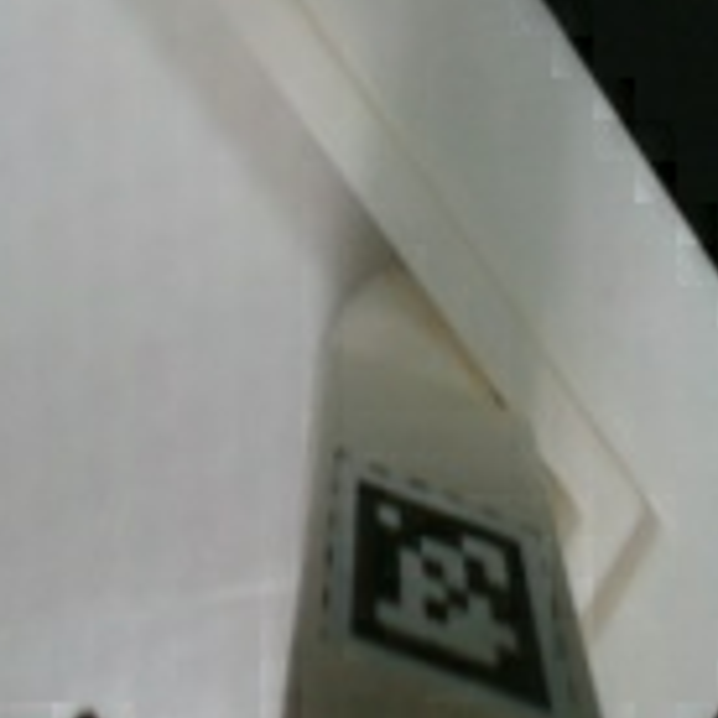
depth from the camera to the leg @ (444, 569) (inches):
3.6
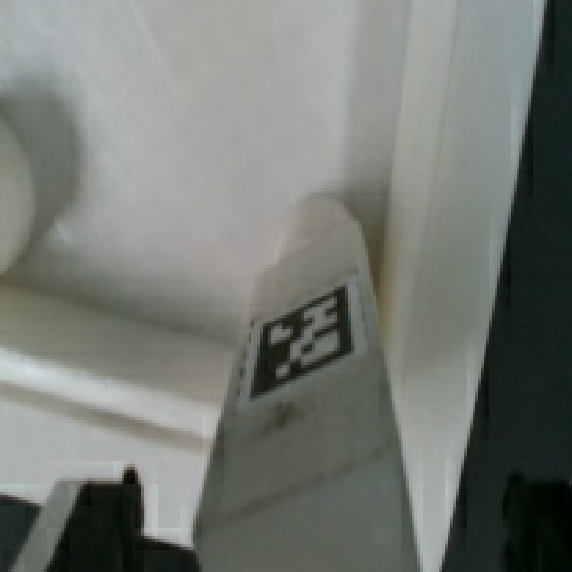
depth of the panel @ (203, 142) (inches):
5.6
